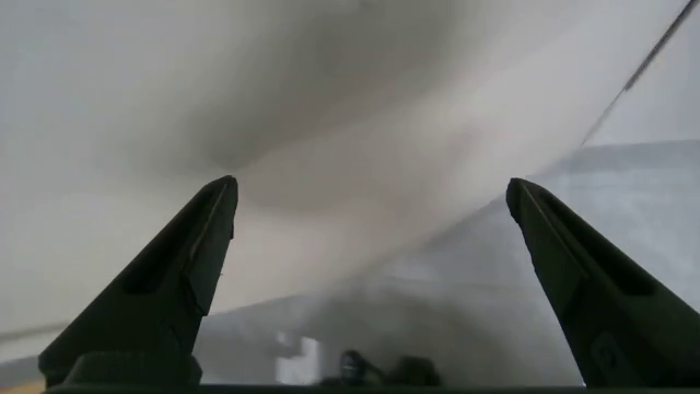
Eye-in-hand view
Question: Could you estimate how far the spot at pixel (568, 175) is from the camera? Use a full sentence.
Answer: In camera coordinates, the spot at pixel (568, 175) has a depth of 25.7 in.

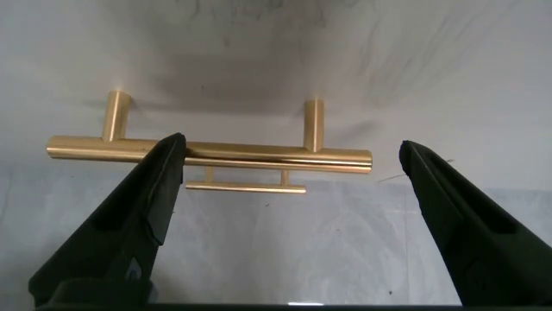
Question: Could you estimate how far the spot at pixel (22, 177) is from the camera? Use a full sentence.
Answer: In camera coordinates, the spot at pixel (22, 177) has a depth of 22.2 in.

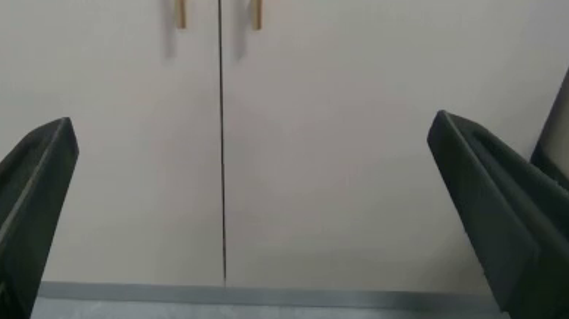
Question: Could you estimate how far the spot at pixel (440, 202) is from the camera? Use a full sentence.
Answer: In camera coordinates, the spot at pixel (440, 202) has a depth of 28.3 in.

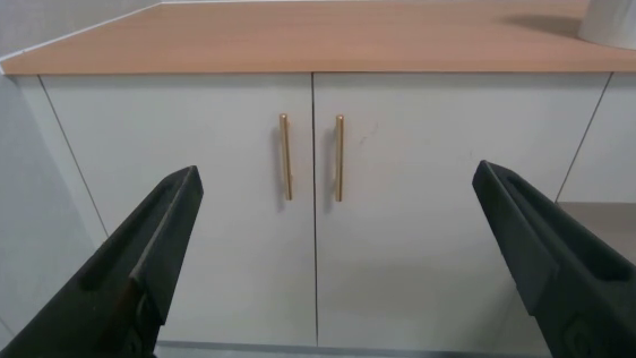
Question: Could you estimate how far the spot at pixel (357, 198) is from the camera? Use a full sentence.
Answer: In camera coordinates, the spot at pixel (357, 198) has a depth of 25.3 in.

